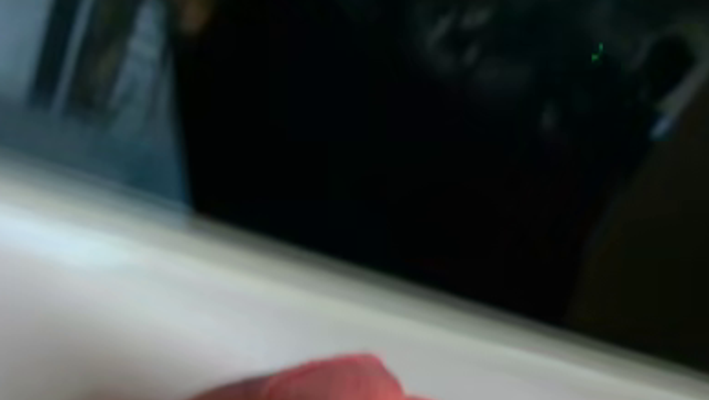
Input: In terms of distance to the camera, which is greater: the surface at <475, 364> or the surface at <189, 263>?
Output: the surface at <475, 364>
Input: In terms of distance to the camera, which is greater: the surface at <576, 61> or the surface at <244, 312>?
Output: the surface at <576, 61>
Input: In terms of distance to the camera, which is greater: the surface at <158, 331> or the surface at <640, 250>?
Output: the surface at <640, 250>
